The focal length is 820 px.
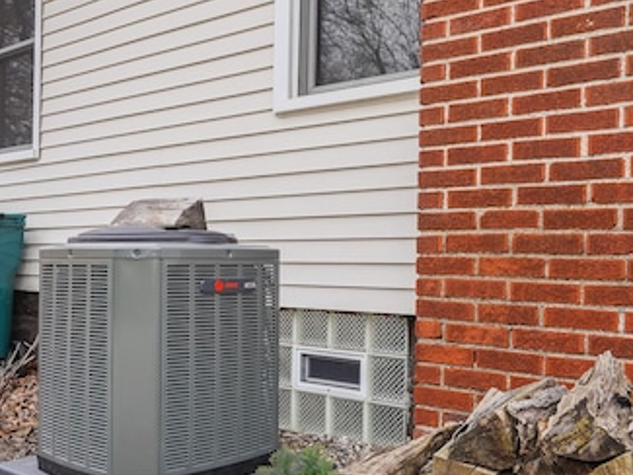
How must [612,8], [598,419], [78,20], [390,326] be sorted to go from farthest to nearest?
1. [78,20]
2. [390,326]
3. [612,8]
4. [598,419]

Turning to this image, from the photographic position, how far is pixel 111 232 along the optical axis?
2879mm

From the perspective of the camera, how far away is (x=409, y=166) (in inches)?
139

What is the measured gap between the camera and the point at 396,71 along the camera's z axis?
3.71m

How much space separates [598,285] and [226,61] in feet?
8.49

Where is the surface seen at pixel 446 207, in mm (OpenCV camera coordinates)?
(423, -97, 2711)

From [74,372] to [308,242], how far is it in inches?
56.2

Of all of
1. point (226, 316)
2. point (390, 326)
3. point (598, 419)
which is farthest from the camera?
point (390, 326)

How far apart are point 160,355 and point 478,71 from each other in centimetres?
137

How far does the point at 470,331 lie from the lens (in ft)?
8.64

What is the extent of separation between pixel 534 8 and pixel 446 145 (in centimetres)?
49

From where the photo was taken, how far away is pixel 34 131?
5663 millimetres

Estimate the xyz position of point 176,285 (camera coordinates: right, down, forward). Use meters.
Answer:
(-0.47, 0.16, 2.72)

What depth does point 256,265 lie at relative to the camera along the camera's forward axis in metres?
2.98

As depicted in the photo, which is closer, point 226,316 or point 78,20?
point 226,316

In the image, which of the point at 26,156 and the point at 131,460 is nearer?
the point at 131,460

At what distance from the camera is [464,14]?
8.80 feet

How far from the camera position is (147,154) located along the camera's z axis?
482 centimetres

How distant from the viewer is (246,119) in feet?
13.9

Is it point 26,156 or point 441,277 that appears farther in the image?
point 26,156

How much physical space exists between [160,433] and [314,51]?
213 centimetres

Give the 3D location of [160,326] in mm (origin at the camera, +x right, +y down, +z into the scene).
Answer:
(-516, 293, 2672)

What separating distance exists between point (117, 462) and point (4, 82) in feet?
14.1
